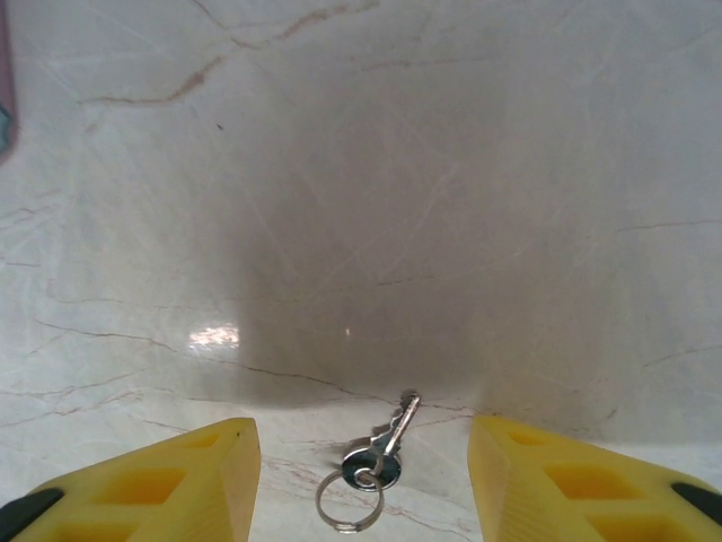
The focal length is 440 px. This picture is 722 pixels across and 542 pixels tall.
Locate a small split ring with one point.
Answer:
[348, 500]

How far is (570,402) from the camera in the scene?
93 millimetres

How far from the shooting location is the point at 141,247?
92 millimetres

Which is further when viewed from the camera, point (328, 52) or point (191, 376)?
point (191, 376)

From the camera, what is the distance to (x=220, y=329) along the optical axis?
97mm

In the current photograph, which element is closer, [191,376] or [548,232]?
[548,232]

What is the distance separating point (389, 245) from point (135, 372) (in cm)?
6.8

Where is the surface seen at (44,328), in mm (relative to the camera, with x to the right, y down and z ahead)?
(-73, 13, 102)

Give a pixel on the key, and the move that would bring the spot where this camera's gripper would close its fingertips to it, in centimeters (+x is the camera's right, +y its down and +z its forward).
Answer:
(386, 438), offset (0.6, 0.3, 0.9)

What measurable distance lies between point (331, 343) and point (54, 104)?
0.232 feet

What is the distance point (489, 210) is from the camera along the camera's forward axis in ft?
0.263

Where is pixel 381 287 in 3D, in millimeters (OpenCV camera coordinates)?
(5, 3, 88)

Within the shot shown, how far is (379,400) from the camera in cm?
9.8

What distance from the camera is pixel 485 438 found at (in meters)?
0.082

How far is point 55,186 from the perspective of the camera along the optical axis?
0.089 m

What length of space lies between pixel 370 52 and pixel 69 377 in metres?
0.101

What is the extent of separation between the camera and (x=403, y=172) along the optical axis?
8.0cm

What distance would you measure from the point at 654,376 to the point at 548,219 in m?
0.040
